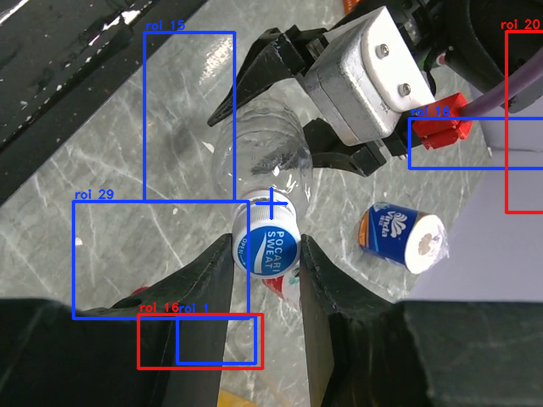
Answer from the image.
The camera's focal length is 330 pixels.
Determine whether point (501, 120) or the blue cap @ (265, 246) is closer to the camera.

blue cap @ (265, 246)

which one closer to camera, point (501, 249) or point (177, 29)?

point (177, 29)

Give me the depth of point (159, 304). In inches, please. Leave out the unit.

2.9

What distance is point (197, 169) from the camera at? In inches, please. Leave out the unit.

16.0

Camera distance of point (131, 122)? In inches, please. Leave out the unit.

13.9

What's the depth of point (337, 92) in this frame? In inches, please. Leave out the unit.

5.5

